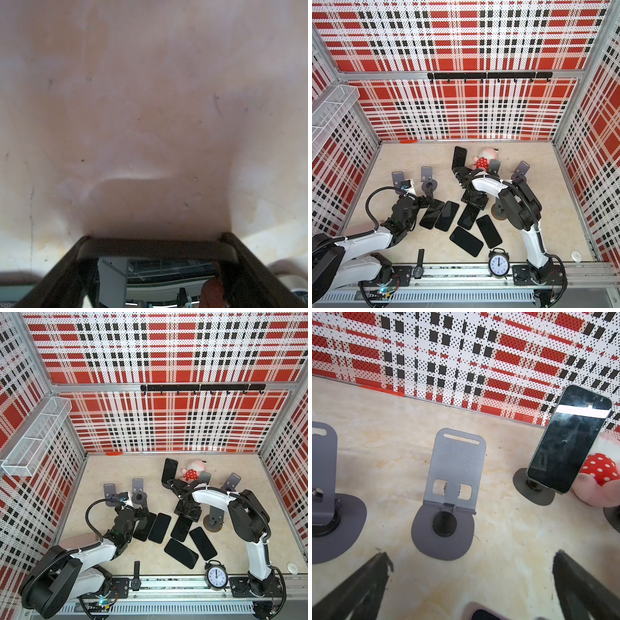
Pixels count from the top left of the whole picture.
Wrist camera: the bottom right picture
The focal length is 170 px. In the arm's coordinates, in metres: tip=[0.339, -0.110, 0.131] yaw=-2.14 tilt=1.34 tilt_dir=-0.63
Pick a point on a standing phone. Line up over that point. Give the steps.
Standing phone: at (567, 439)
Going straight down, the gripper lands at: (439, 618)
Offset right in the picture ≈ 0.157 m
Offset up in the picture ≈ 0.185 m
Picture right, in the arm's axes = (cos(yaw), sin(yaw)) = (cos(-2.14), sin(-2.14)) = (-0.539, -0.842)
Picture up, in the arm's axes = (-sin(yaw), cos(yaw)) = (0.842, -0.539)
Move = offset right × picture right + offset up × picture up = 0.157 × (-0.539, -0.842) + 0.185 × (0.842, -0.539) = (0.071, -0.232) m
New position = tip + move = (0.339, -0.110) + (0.071, -0.232) = (0.410, -0.342) m
Distance to move = √(0.071² + (-0.232)²) = 0.243 m
Lined up before moving (within 0.02 m)? 0.243 ≥ 0.02, so no
